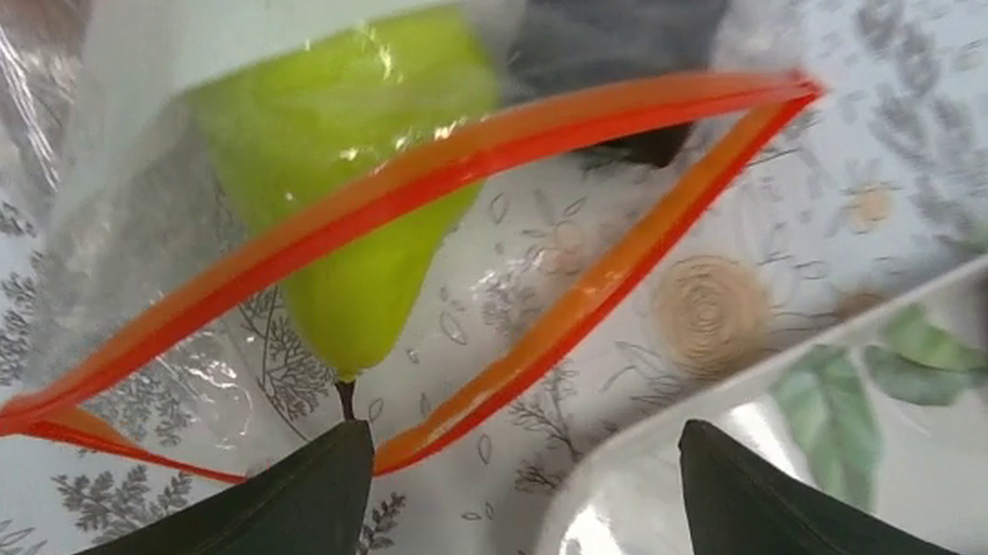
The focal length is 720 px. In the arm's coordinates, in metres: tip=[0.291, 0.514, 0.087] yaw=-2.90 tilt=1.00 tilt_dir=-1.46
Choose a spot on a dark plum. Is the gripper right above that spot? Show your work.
Dark plum: at (621, 10)
Where the gripper would land: (484, 435)
Gap right in the image ≈ 0.041 m
Gap up in the image ≈ 0.134 m
Image right, in the arm's axes = (cos(yaw), sin(yaw)) = (cos(-2.90), sin(-2.90)) = (-0.971, -0.239)
Image up, in the arm's axes = (-sin(yaw), cos(yaw)) = (0.239, -0.971)
Move = gap right * image right + gap up * image up = 0.041 * (-0.971, -0.239) + 0.134 * (0.239, -0.971) = (-0.008, -0.140) m
Target = tip + move = (0.291, 0.514) + (-0.008, -0.140) = (0.283, 0.374) m
Distance to move = sqrt((-0.008)^2 + (-0.140)^2) = 0.140 m
Lined up (within 0.02 m)? 0.140 >= 0.02, so no
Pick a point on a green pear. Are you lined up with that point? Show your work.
Green pear: at (338, 137)
Where the gripper would land: (484, 435)
Gap right in the image ≈ -0.040 m
Gap up in the image ≈ 0.060 m
Image right, in the arm's axes = (cos(yaw), sin(yaw)) = (cos(-2.90), sin(-2.90)) = (-0.971, -0.239)
Image up, in the arm's axes = (-sin(yaw), cos(yaw)) = (0.239, -0.971)
Move = gap right * image right + gap up * image up = -0.040 * (-0.971, -0.239) + 0.060 * (0.239, -0.971) = (0.053, -0.049) m
Target = tip + move = (0.291, 0.514) + (0.053, -0.049) = (0.344, 0.465) m
Distance to move = sqrt(0.053^2 + (-0.049)^2) = 0.072 m
Lined up (within 0.02 m)? 0.072 >= 0.02, so no
